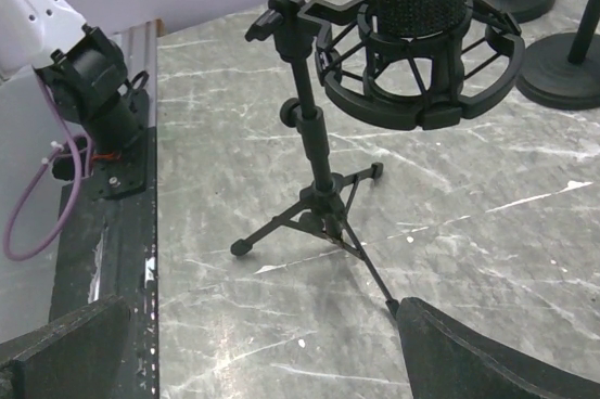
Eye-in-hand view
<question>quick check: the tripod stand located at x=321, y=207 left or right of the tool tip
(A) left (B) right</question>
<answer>B</answer>
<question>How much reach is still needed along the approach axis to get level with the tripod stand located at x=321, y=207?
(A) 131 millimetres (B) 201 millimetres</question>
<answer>B</answer>
